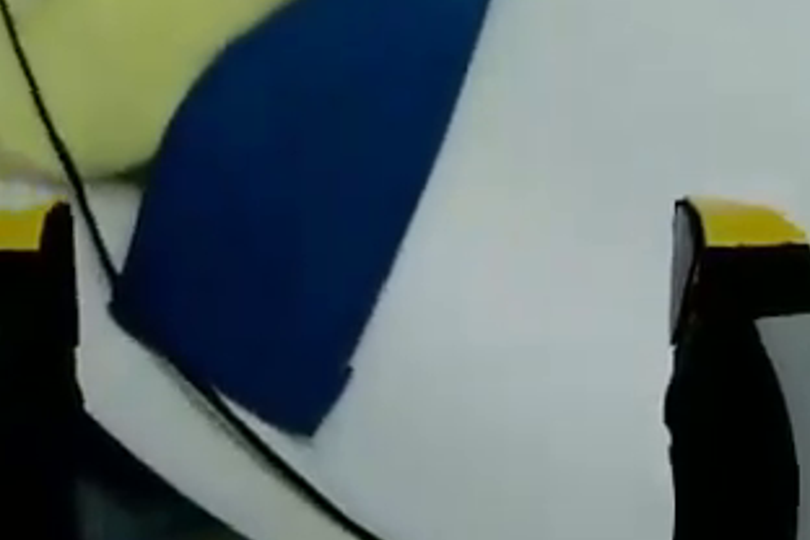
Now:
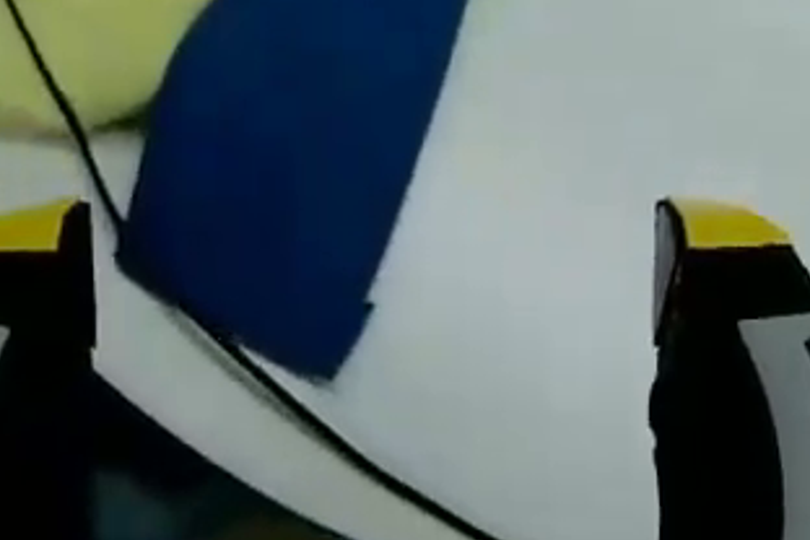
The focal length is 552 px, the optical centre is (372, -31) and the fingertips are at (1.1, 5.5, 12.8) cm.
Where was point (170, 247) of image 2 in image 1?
[163, 301]
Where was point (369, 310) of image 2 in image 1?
[350, 373]
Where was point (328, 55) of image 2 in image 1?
[328, 121]
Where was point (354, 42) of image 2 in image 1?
[354, 108]
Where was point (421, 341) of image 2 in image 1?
[401, 402]
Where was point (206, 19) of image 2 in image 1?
[208, 77]
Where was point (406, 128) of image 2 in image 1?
[401, 190]
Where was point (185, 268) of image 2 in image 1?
[177, 322]
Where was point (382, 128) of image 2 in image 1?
[377, 194]
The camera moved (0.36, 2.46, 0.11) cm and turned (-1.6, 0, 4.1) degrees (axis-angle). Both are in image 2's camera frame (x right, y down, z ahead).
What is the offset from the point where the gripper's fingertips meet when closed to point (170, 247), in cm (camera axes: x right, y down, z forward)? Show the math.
Same point in image 1: (163, 301)
Lens distortion: too large to triangulate
Depth ≈ 16.8 cm
Right of the camera ≈ -7.1 cm
Down from the camera ≈ 9.8 cm
Offset = (right, down, depth) - fingertips = (-7.1, 9.8, 16.8) - (1.1, 5.5, 12.8) = (-8.2, 4.3, 4.0) cm
Would the fingertips close on that exact spot? no
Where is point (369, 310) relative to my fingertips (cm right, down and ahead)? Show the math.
Same point in image 1: (350, 373)
Lens distortion: too large to triangulate
Depth ≈ 16.4 cm
Right of the camera ≈ -0.1 cm
Down from the camera ≈ 11.7 cm
Offset = (right, down, depth) - fingertips = (-0.1, 11.7, 16.4) - (1.1, 5.5, 12.8) = (-1.2, 6.2, 3.6) cm
Would the fingertips close on that exact spot? no
